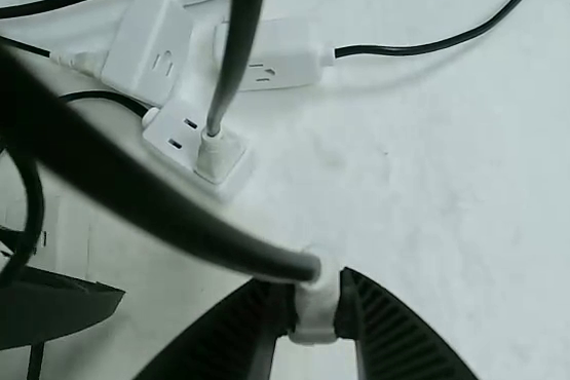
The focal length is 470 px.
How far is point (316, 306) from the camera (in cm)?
12.2
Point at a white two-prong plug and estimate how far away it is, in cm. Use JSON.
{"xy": [218, 163], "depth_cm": 20.7}
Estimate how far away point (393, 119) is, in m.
0.236
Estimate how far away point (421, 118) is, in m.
0.236
